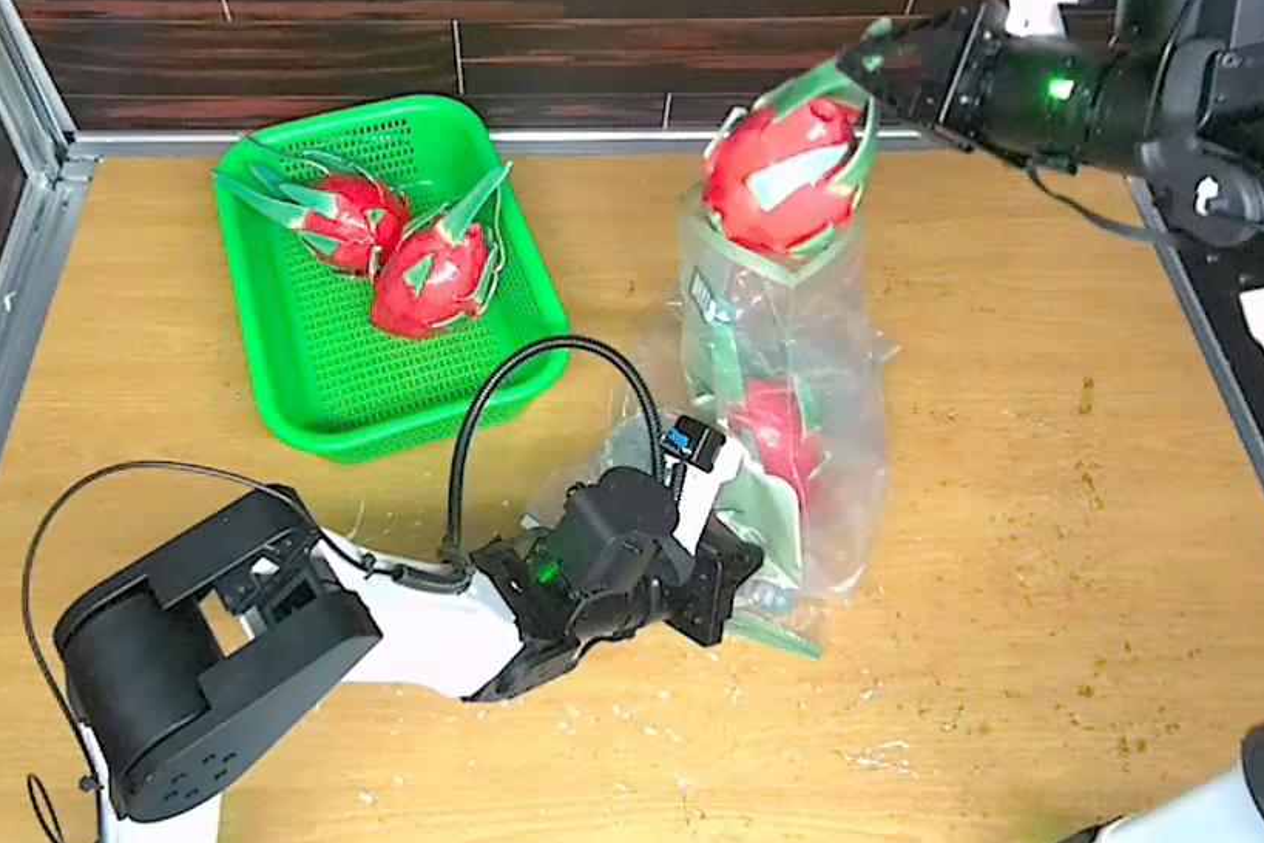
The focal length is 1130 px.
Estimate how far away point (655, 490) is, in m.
0.73
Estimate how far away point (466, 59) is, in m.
1.18
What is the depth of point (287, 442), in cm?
90.1
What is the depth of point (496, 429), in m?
0.99
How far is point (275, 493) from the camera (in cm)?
53.0
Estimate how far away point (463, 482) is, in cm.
80.4
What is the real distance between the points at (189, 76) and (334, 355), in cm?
34.8
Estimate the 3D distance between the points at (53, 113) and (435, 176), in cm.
43.7
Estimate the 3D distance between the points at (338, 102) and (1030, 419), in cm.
71.6
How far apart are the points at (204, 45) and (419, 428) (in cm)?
48.7
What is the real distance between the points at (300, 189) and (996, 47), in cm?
67.6
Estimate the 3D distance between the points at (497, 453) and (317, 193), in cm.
29.1
